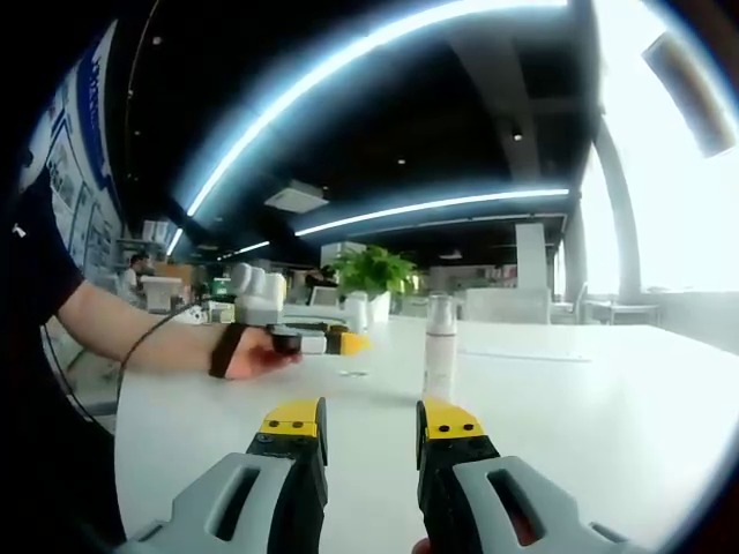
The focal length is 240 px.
> Tell me the distance from the viewpoint to the spot at pixel (249, 388). I need it in feet.
0.8 feet
> Can you tell me whether the spot at pixel (513, 264) or the spot at pixel (463, 115) is closer to the camera?
the spot at pixel (463, 115)
> Range to the spot at pixel (176, 251), in feet?
14.7 feet
> The spot at pixel (323, 165) vs the spot at pixel (248, 312): how much deeper into the scene is the first, in feet?
9.2 feet
